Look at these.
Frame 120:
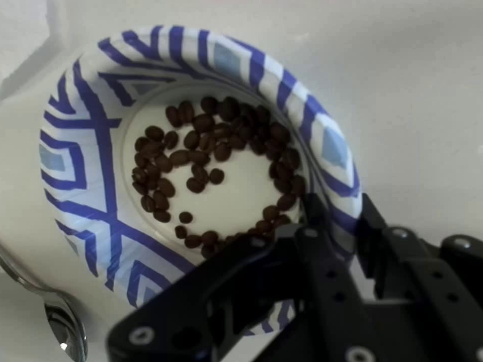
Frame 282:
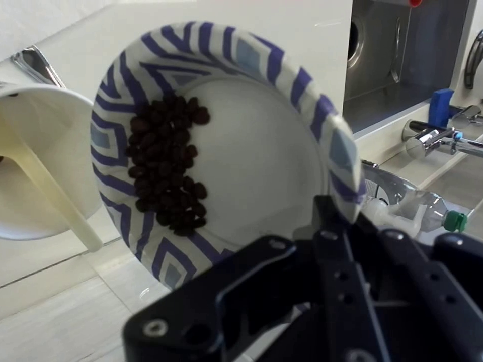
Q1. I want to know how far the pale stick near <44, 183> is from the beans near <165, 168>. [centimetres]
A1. about 9.0 centimetres

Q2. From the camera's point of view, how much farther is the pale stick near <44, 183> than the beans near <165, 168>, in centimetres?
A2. about 3.7 centimetres

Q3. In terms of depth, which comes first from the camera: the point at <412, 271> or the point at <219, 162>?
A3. the point at <412, 271>

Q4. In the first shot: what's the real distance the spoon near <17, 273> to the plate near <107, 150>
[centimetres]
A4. about 15.3 centimetres

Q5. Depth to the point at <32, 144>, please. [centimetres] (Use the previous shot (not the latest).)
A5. about 21.9 centimetres

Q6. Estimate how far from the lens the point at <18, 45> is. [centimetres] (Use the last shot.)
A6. about 27.9 centimetres

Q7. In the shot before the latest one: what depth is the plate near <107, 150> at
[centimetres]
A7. about 18.6 centimetres

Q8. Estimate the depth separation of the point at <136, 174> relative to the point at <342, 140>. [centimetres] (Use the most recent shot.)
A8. about 7.3 centimetres

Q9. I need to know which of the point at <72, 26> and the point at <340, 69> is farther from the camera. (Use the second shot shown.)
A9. the point at <340, 69>

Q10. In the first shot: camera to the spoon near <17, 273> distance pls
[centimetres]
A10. about 27.6 centimetres

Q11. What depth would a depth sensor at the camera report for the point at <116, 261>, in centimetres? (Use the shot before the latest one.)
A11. about 18.9 centimetres

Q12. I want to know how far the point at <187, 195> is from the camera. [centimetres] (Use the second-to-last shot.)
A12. about 19.6 centimetres

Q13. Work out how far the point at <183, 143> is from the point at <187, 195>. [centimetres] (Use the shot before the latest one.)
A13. about 3.0 centimetres

